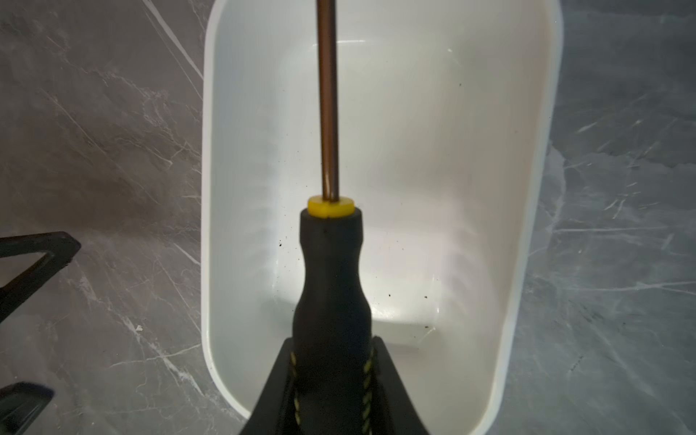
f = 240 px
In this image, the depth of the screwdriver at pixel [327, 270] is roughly 7.0 centimeters.
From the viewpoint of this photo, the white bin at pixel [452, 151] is 17.1 centimeters away.
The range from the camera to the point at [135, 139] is 21.8 centimeters.
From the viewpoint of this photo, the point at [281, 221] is 19.5 centimeters away.
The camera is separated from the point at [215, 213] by 14.2 centimeters.
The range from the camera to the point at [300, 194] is 19.1 centimeters.
